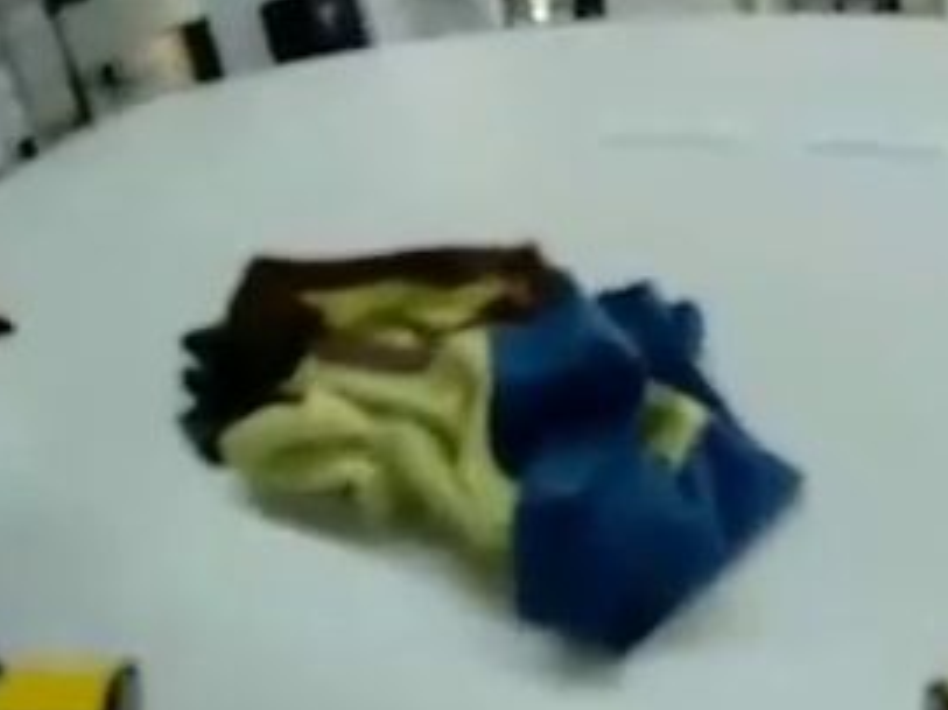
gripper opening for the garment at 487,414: 0.116 m.
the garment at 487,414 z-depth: 0.253 m.
